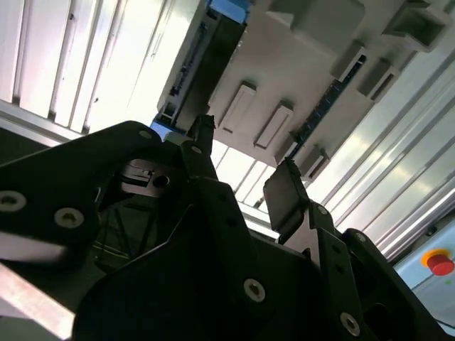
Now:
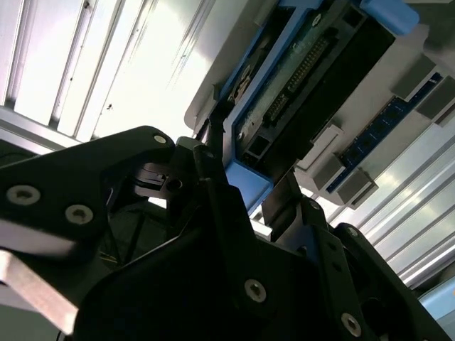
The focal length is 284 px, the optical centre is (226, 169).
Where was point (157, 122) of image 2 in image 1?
[136, 112]
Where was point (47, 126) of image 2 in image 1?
[46, 118]
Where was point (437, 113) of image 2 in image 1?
[370, 90]
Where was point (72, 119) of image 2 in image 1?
[66, 112]
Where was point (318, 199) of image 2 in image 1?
hidden
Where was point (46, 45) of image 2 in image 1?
[41, 51]
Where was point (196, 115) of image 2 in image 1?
[166, 104]
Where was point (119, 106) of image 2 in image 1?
[104, 99]
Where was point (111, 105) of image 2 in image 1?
[97, 99]
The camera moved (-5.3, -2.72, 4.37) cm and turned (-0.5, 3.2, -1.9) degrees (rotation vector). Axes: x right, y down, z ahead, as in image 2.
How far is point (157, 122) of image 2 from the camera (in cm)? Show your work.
Match in image 1: (136, 112)
Lens distortion: small
Without the rotation = (136, 112) rotated by (0.5, -3.2, 1.9) degrees = (120, 105)
Disparity in x = 120 - 157 = -37 px
Pixels from centre = 120 - 226 = -106 px
Depth = (focal length * move right - pixels from centre * move ahead) / disparity = (284 * (-5.3) - (-106) * 4.37) / (-37) = (-1505.2 - (-463.22)) / (-37) = -1041.98 / (-37) = 28.2 cm
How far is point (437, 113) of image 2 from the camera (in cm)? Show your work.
Match in image 1: (370, 90)
Lens distortion: small
Without the rotation = (370, 90) rotated by (0.5, -3.2, 1.9) degrees = (353, 94)
Disparity in x = 353 - 437 = -84 px
Pixels from centre = 353 - 226 = 127 px
Depth = (focal length * move right - pixels from centre * move ahead) / disparity = (284 * (-5.3) - 127 * 4.37) / (-84) = (-1505.2 - 554.99) / (-84) = -2060.19 / (-84) = 24.5 cm
